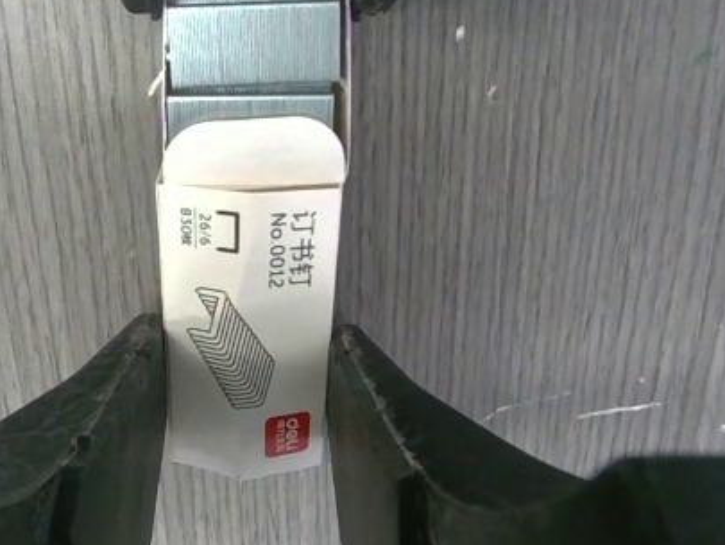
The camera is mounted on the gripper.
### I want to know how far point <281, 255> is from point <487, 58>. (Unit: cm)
5.0

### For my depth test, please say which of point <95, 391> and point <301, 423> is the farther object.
point <301, 423>

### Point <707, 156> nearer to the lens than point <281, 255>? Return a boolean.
False

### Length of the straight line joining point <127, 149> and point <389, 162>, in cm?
4.7

